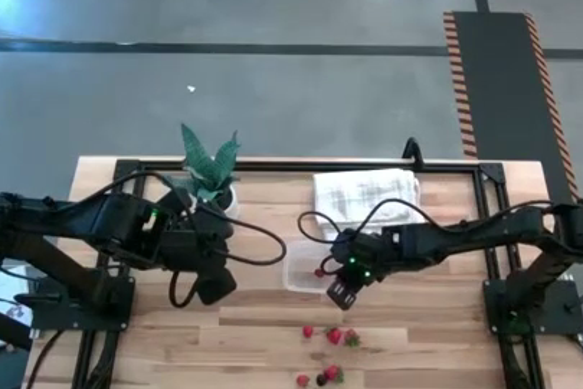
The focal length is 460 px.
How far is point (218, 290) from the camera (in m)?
0.698
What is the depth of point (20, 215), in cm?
60.4
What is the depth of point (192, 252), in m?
0.581
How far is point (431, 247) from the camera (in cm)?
75.1
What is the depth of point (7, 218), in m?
0.607
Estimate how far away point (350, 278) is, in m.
0.920
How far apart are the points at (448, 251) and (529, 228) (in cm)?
13.1
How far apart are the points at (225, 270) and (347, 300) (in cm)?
28.4
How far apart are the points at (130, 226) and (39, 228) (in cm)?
13.5
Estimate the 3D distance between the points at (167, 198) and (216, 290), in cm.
16.8
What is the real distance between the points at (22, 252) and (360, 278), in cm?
58.9
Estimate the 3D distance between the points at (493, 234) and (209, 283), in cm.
44.1
